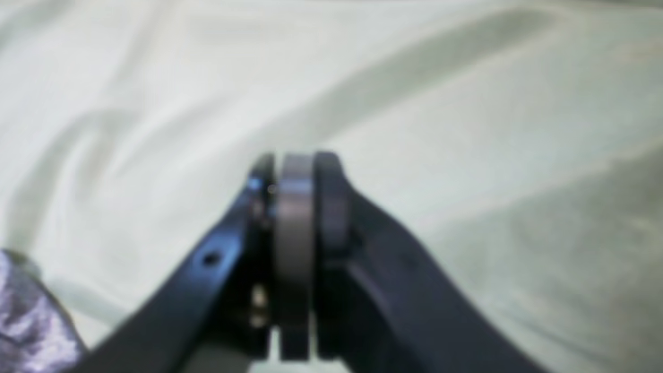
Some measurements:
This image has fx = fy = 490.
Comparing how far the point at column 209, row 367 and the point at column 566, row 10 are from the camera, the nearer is the point at column 209, row 367.
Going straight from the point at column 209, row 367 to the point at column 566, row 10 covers 267 mm.
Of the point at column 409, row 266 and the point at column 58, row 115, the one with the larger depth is the point at column 58, row 115.
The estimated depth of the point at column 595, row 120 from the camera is 234 mm.
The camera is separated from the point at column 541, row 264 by 209 mm.
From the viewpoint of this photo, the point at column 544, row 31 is 264 mm away.
